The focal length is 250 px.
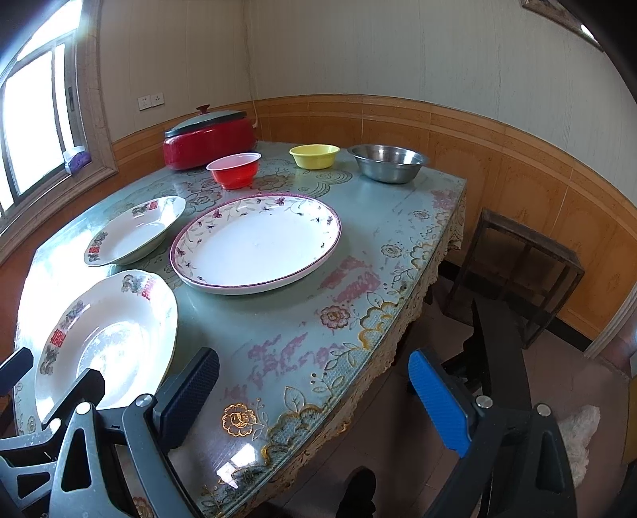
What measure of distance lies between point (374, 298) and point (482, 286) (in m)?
1.272

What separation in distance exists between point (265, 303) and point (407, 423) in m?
0.855

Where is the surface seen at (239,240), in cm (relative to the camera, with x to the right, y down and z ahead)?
(-9.8, -5.0, 30.8)

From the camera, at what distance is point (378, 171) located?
433mm

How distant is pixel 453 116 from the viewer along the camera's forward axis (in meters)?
0.864

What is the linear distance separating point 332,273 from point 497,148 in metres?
1.200

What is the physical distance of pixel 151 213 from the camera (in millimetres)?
371

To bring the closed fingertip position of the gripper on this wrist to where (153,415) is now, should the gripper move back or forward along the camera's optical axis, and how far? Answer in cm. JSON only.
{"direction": "back", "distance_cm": 7.0}

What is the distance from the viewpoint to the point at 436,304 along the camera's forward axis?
1.278 metres

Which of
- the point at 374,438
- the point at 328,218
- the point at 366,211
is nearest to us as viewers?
the point at 328,218

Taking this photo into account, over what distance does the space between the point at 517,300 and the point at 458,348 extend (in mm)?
491

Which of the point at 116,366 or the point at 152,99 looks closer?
the point at 116,366

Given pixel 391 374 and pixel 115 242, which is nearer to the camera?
pixel 115 242

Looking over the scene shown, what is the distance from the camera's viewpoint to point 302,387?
6.81 inches

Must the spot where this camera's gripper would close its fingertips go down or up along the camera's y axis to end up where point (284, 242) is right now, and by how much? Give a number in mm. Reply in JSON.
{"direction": "up", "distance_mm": 82}

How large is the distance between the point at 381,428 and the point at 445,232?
0.772m

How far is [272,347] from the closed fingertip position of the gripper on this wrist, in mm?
83

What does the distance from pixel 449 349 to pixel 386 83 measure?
1429mm

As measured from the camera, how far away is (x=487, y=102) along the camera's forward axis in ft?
2.306

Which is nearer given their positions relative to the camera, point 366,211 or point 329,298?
point 329,298

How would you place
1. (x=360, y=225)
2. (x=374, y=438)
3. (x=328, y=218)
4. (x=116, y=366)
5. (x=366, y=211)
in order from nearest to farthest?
1. (x=116, y=366)
2. (x=328, y=218)
3. (x=360, y=225)
4. (x=366, y=211)
5. (x=374, y=438)

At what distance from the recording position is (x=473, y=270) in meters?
1.151

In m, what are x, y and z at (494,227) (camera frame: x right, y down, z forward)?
(0.774, -0.221, 0.822)

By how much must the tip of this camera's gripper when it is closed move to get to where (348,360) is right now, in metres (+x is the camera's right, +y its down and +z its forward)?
(0.026, 0.029, 0.059)

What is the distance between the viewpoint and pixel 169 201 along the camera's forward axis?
0.370m

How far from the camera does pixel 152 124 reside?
39.94 inches

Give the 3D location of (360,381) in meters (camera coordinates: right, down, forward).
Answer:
(0.038, 0.084, 0.185)
